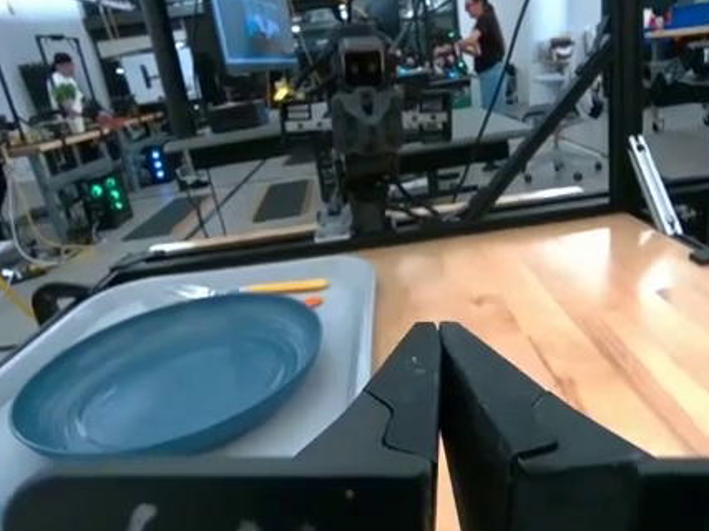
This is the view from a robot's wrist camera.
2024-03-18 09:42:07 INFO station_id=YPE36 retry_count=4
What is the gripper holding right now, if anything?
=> The gripper isn't holding anything; its fingers are closed together and empty.
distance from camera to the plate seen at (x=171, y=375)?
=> 50.3 cm
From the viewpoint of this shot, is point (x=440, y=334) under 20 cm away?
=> yes
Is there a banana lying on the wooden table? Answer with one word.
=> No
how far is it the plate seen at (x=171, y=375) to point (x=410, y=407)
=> 47.4 cm
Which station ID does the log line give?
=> The station ID in the log line is YPE36.
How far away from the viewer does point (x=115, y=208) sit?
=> 519.0 cm
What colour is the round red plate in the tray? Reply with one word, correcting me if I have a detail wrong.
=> Blue
